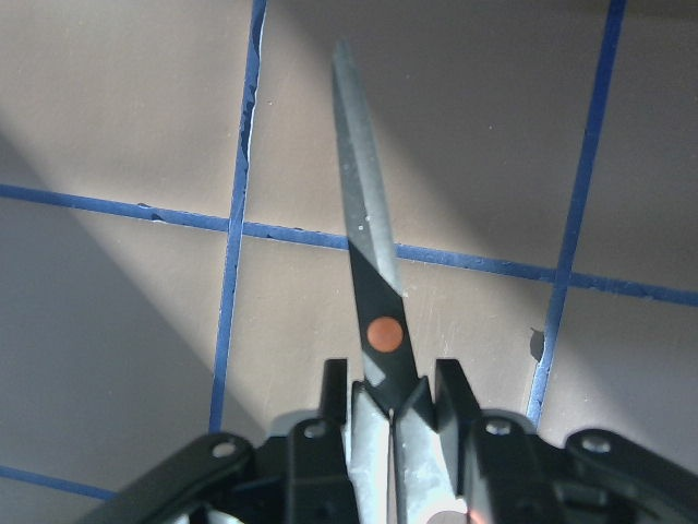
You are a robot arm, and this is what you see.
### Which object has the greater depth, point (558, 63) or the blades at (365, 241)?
point (558, 63)

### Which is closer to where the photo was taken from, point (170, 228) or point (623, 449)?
point (623, 449)

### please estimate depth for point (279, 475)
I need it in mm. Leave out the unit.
102

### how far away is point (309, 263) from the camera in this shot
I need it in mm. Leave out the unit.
371

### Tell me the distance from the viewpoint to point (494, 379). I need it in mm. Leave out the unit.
362

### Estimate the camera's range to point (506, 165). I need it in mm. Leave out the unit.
352

